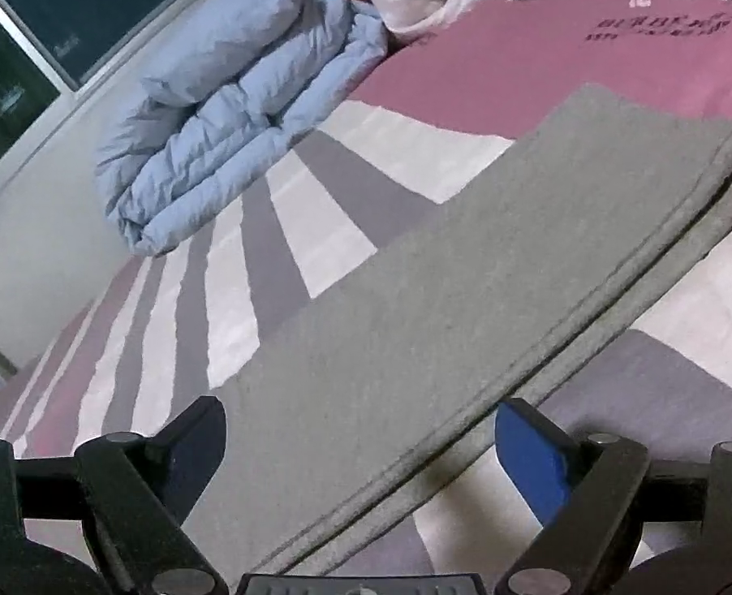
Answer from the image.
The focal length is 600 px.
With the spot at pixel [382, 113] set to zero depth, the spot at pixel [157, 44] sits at 1.038 meters.
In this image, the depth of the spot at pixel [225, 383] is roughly 0.412 meters.
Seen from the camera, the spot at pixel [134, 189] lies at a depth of 0.943 meters.
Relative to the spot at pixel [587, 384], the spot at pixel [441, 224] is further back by 0.162 meters.
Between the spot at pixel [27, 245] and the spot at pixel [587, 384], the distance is 1.970 meters.
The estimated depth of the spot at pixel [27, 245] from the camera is 1.762 meters.
